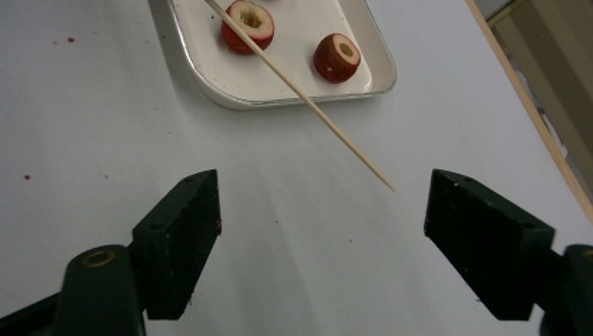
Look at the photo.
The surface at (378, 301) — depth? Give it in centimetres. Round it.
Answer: 17 cm.
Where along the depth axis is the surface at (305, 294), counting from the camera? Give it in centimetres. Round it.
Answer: 15 cm.
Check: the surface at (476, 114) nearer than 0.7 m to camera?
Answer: Yes.
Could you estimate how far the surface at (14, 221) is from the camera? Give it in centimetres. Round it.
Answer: 11 cm.
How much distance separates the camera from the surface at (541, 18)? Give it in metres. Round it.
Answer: 1.18 m.
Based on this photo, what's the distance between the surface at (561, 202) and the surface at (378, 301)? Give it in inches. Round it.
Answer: 11 in.
